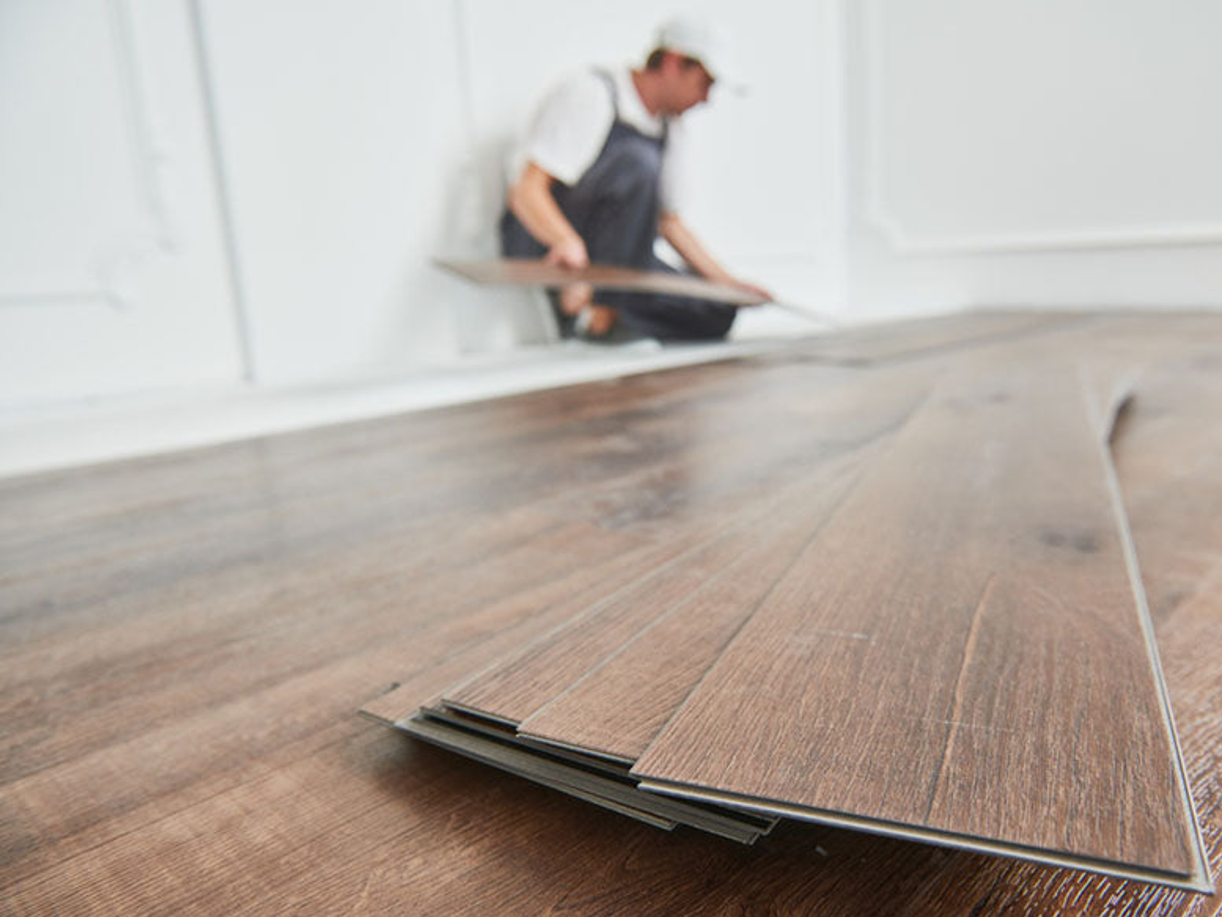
Question: So is the worker's white cap further from the camera than 4.4 ft, would you say? Return a boolean.
Answer: True

Question: So is the white t-shirt further from the camera than 17 ft, would you say? Return a boolean.
Answer: False

Question: So is the gray overall further from the camera than 22 ft, would you say? Return a boolean.
Answer: False

Question: So is the blurred person further from the camera than 15 ft, would you say? Return a boolean.
Answer: False

Question: So is the spot at pixel [7, 41] further from the camera than 5 ft, would you say? Return a boolean.
Answer: True

Question: So is the spot at pixel [1170, 139] further from the camera than 30 ft, would you say? Return a boolean.
Answer: False

